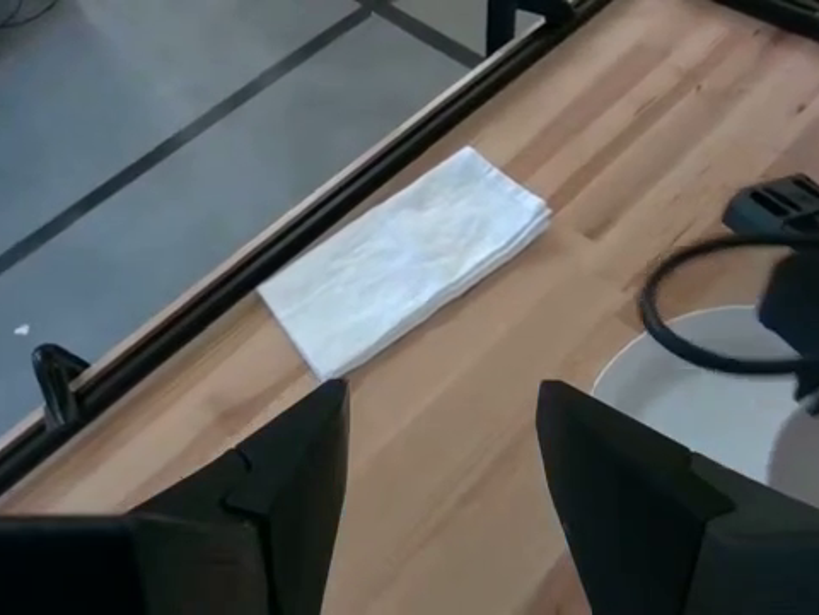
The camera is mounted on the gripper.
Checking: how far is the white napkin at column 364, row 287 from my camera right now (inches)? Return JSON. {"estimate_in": 18.2}
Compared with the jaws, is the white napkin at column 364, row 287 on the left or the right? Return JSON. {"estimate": "left"}
